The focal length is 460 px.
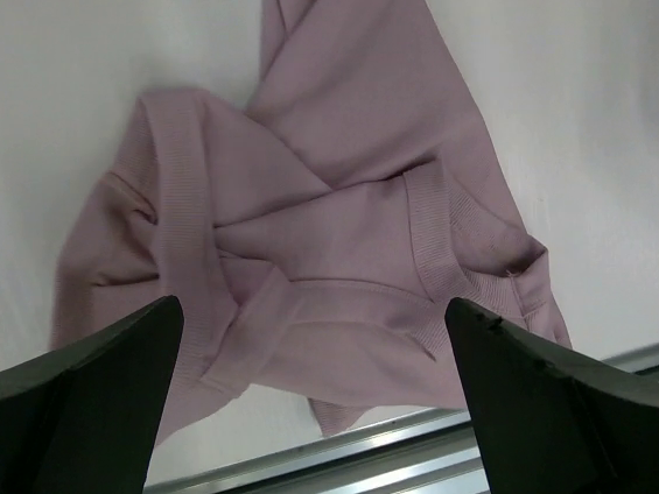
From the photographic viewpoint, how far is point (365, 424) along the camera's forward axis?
30.8cm

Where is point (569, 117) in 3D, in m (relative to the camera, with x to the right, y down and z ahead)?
(0.159, -0.086, 0.302)

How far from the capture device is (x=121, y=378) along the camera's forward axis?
103 mm

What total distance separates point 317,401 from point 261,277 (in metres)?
0.096

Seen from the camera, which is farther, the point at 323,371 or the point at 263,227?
the point at 323,371

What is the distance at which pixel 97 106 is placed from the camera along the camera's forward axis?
0.820 ft

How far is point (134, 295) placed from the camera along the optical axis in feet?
0.842

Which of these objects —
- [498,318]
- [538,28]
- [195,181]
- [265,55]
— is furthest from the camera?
[538,28]

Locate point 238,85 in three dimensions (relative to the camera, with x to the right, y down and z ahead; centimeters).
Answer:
(-5.3, -9.3, 26.2)

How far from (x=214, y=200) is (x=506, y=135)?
7.49 inches

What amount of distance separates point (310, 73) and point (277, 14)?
0.124ft

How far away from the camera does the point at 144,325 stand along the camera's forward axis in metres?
0.117

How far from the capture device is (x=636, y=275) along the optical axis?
33.0cm

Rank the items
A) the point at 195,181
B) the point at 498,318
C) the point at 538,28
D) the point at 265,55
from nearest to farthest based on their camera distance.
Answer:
the point at 498,318
the point at 195,181
the point at 265,55
the point at 538,28

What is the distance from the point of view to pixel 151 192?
24.9cm

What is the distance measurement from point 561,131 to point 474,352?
234mm

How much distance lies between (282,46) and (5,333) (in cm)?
23.2

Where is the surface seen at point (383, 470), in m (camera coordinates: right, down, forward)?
(0.038, 0.157, 0.316)

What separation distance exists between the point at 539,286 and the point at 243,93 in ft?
0.708

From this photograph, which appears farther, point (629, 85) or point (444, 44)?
point (629, 85)

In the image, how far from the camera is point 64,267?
0.243 metres

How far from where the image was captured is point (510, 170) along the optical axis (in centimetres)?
30.0

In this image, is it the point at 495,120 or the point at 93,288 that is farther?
the point at 495,120
